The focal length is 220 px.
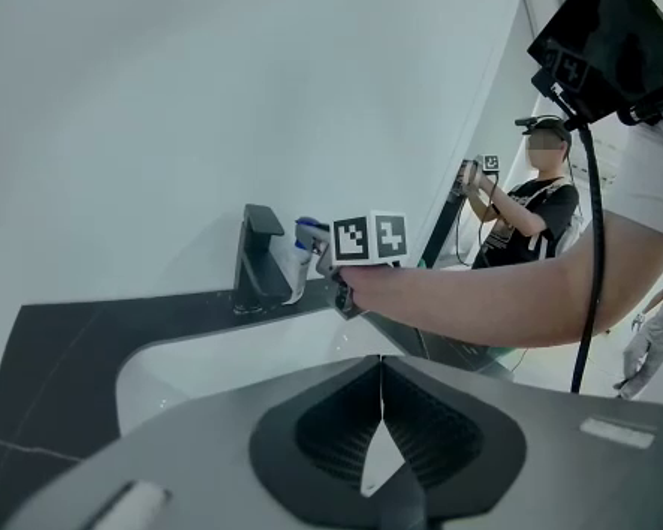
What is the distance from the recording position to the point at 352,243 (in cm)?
26.7

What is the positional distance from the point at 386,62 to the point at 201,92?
1.169ft

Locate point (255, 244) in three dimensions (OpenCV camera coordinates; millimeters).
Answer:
(-116, -29, 343)

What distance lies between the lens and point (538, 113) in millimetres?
1261

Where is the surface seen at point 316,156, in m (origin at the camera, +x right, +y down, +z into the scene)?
(-0.034, -0.206, 0.408)

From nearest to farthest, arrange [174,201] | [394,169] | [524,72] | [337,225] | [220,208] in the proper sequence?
1. [337,225]
2. [174,201]
3. [220,208]
4. [394,169]
5. [524,72]

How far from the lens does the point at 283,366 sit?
41.8 centimetres

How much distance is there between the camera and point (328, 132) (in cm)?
39.2

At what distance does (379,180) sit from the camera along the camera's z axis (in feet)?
1.726

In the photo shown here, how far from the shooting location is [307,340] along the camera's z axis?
0.450 m

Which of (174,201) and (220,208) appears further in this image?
(220,208)

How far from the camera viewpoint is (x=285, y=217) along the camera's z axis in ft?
1.453

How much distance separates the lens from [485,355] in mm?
423

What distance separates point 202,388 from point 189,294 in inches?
6.53

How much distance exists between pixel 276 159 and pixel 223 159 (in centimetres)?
8.8

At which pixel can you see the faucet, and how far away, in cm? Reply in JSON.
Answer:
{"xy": [259, 262], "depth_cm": 32.7}

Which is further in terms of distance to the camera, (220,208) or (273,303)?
(220,208)

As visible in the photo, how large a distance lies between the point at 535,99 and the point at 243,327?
2.588 metres
